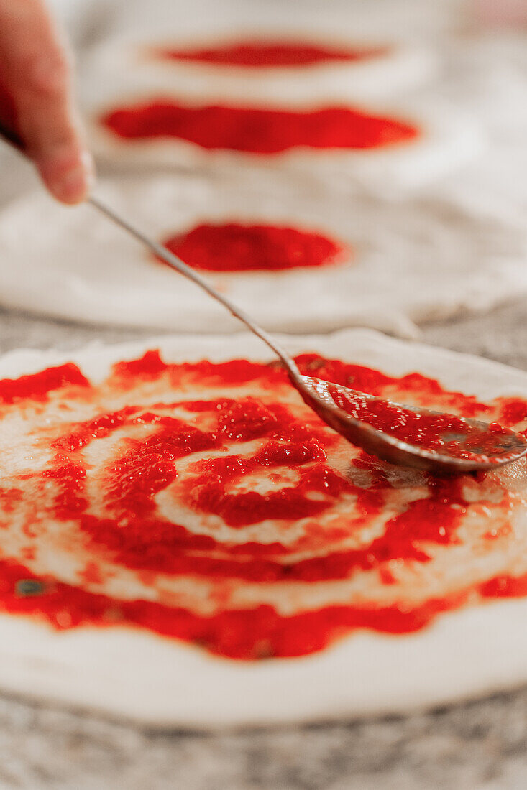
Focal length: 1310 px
Question: How much farther into the scene does the pizza dough at (274, 95) lie than the spoon handle at (195, 279)?
Options: 74.4 centimeters | 36.4 centimeters
Answer: 36.4 centimeters

Question: What depth does the camera see the round flat dough at (262, 78) at?
Options: 67.1 centimeters | 100.6 centimeters
Answer: 100.6 centimeters

Question: In the actual world, the spot at pixel (297, 255) is how far from the pizza dough at (274, 95)?
Options: 46.0 centimeters | 26.0 centimeters | 8.3 centimeters | 14.6 centimeters
Answer: 26.0 centimeters

Question: Find which of the spot at pixel (297, 255) and the spot at pixel (250, 627) lies farther from the camera.
Options: the spot at pixel (297, 255) | the spot at pixel (250, 627)
Answer: the spot at pixel (297, 255)

Question: Find the distance between the spoon handle at (195, 279) and the spot at pixel (520, 522).
Options: 10.1 centimeters | 5.3 centimeters | 19.1 centimeters
Answer: 19.1 centimeters

Question: What distance is the spot at pixel (520, 522) from the camera at?
Options: 102.2 centimeters | 56.4 centimeters
Answer: 56.4 centimeters

Question: What's the distance to the spot at pixel (308, 597) from the camera position?
Options: 112.6 centimeters | 234.5 centimeters | 54.1 centimeters | 26.0 centimeters
Answer: 54.1 centimeters

